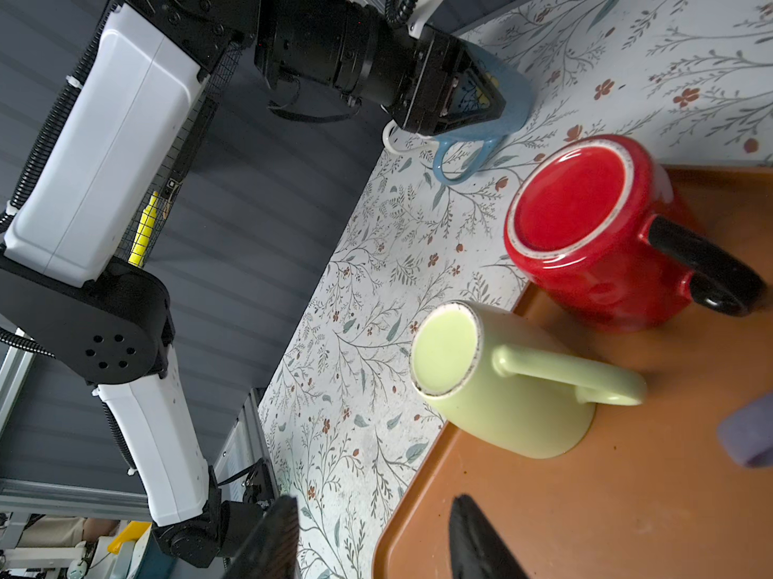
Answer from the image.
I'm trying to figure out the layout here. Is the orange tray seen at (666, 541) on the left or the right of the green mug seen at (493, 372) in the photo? Right
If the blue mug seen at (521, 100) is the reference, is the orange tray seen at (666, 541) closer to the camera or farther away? Closer
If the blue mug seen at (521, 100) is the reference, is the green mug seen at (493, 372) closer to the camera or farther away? Closer
